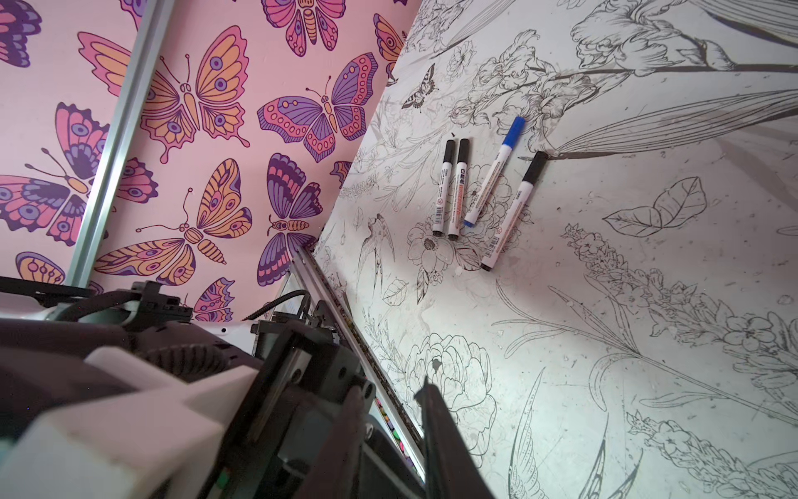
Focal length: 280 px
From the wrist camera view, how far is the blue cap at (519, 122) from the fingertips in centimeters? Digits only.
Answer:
34.6
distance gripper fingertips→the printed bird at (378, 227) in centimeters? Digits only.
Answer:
42.7
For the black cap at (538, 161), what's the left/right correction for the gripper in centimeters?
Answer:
16.6 to the right
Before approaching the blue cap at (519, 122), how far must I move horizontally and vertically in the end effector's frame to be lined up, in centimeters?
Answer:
15.9 to the right, then 5.7 up
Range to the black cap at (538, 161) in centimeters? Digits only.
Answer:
30.9
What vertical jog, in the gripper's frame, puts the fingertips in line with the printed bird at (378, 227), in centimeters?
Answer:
12.1 down
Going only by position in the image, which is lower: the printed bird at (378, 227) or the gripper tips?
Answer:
the gripper tips
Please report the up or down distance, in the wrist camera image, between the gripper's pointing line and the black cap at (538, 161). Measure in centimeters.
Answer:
2.3 up
